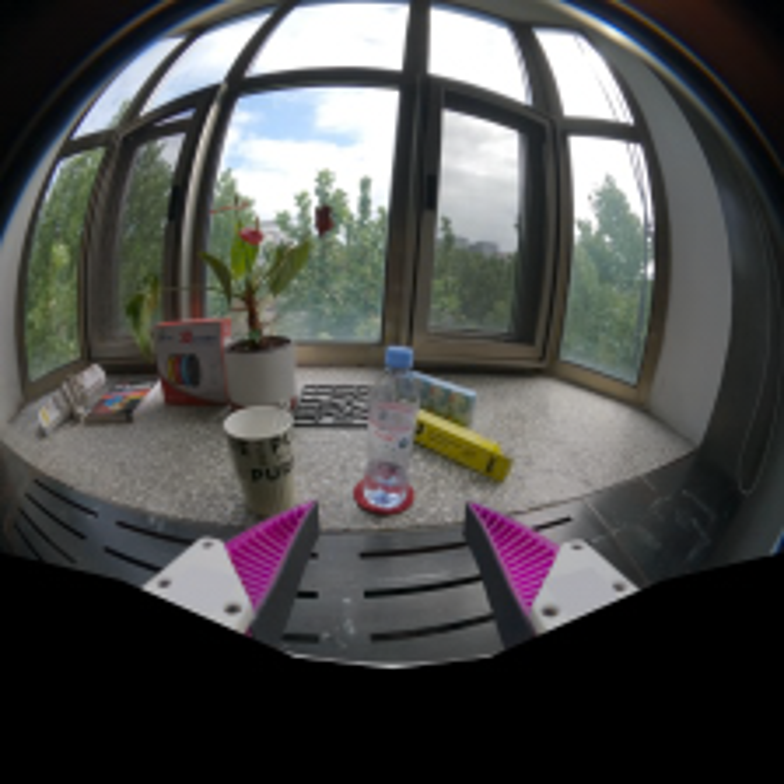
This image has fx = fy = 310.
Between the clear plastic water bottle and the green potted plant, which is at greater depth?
green potted plant
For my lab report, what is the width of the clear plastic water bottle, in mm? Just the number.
55
